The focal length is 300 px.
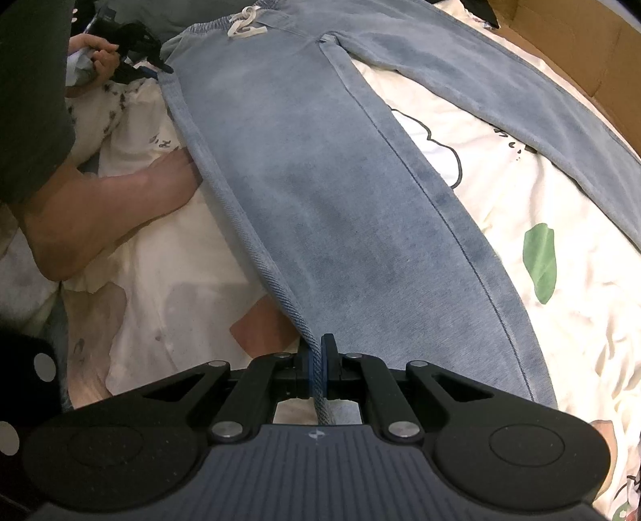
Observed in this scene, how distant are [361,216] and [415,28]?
406 mm

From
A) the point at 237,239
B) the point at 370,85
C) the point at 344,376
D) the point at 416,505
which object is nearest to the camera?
the point at 416,505

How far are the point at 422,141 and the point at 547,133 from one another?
0.188 metres

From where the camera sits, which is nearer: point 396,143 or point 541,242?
point 541,242

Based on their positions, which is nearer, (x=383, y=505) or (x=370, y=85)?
(x=383, y=505)

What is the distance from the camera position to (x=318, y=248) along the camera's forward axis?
24.9 centimetres

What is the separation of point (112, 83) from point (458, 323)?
579 mm

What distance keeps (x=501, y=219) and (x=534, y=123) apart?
0.182 meters

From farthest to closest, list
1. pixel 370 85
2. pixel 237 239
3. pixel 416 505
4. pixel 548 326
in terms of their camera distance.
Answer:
pixel 370 85, pixel 237 239, pixel 548 326, pixel 416 505

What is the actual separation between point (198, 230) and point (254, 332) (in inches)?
4.82

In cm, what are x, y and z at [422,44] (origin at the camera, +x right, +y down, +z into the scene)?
(16.1, -34.4, 36.8)

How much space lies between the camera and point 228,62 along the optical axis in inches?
16.05

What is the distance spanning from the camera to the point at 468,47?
1.206ft

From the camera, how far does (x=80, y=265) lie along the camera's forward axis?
23.4 centimetres

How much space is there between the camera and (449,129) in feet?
0.982

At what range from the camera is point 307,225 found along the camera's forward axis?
0.850ft

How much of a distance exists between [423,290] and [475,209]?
0.105 metres

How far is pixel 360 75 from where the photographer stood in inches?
13.56

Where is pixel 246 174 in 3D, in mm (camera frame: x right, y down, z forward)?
(-76, -89, 297)

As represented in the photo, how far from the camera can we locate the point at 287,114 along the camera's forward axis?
328 mm

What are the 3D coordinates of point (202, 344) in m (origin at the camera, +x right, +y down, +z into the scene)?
(-0.102, 0.072, 0.240)

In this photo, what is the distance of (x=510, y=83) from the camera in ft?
1.072

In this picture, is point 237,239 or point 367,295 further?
point 237,239
